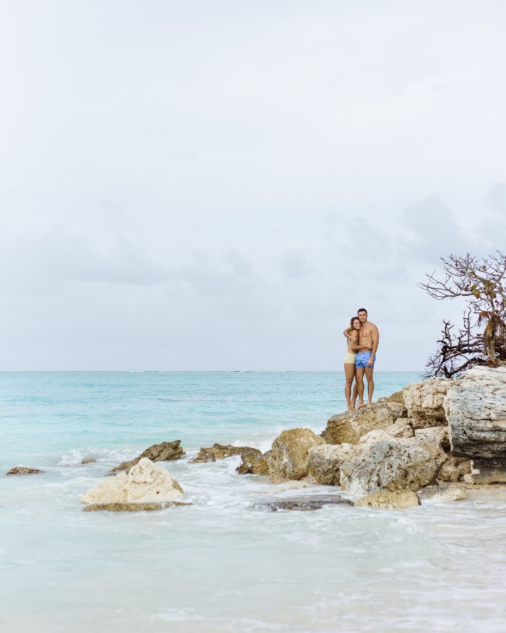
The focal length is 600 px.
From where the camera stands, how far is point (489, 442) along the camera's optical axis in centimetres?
887

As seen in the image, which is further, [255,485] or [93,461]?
[93,461]

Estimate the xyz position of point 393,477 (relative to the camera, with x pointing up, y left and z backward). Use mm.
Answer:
(-2315, -2018, -8688)

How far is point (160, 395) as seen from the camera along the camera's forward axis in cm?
4806

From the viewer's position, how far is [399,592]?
195 inches

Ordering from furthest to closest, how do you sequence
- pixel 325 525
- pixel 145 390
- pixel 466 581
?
pixel 145 390 > pixel 325 525 > pixel 466 581

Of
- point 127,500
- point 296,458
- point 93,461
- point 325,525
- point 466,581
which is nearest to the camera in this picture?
point 466,581

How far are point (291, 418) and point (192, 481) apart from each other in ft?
53.6

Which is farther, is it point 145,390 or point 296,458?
point 145,390

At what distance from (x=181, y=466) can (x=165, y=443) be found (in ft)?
5.65

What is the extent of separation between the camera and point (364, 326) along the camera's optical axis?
12039 millimetres

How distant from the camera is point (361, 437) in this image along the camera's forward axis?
10.1m

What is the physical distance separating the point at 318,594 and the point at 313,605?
256mm

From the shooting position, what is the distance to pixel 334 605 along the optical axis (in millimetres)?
4719

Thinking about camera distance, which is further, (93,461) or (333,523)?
(93,461)

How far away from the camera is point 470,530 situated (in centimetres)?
689

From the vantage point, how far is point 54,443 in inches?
762

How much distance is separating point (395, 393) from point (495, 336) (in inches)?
112

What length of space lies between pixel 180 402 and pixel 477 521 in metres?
33.6

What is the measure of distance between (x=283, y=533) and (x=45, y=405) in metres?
32.0

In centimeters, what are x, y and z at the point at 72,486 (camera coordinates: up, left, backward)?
(-306, 323, -1084)

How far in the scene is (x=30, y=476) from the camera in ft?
41.2

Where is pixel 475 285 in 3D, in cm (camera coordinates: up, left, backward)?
(69, -495, -1342)
